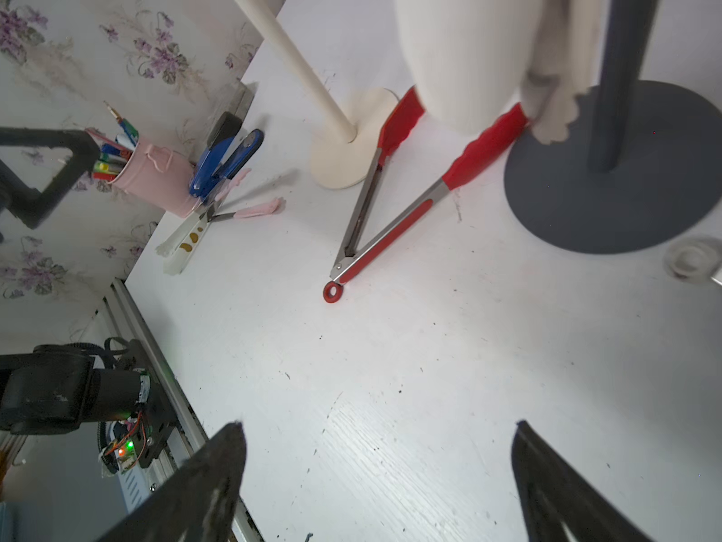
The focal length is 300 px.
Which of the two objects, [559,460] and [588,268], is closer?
[559,460]

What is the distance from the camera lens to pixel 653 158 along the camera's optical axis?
0.683 ft

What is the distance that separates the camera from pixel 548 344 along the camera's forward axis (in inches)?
8.36

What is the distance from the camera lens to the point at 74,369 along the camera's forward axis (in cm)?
37.0

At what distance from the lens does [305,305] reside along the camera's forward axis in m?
0.348

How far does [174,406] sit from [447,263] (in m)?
0.397

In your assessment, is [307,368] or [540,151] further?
[307,368]

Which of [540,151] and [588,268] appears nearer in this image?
[588,268]

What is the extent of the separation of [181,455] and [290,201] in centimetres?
32.6

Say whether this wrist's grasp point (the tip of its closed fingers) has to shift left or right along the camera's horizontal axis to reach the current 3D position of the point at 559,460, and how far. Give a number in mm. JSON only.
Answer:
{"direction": "right", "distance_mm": 43}

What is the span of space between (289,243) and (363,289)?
0.449 feet

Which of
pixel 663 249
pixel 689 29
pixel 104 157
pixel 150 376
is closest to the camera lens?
pixel 663 249

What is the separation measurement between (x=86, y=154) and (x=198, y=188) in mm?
317

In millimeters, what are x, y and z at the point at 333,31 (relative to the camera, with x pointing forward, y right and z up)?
(504, -45, 371)

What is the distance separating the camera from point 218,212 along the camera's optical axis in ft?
1.700

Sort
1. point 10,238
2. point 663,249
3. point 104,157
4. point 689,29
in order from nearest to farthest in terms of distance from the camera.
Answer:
point 663,249, point 689,29, point 104,157, point 10,238

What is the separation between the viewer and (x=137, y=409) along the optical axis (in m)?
0.430

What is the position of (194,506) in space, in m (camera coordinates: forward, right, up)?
(0.076, -0.040, -0.053)

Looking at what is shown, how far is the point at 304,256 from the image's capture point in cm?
37.5

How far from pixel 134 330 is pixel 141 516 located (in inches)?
23.28

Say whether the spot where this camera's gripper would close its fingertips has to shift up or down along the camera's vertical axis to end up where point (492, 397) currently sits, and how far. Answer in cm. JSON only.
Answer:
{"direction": "down", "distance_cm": 3.7}

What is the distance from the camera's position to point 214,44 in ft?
2.073

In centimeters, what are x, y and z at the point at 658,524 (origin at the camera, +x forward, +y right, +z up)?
(16.0, 16.3, -12.9)

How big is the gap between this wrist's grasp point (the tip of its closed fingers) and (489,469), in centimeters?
16.3

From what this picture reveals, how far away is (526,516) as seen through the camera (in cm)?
8.1

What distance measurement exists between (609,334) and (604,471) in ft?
0.255

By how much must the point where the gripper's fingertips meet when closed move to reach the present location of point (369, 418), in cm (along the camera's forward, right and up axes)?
(17.2, 0.4, -7.1)
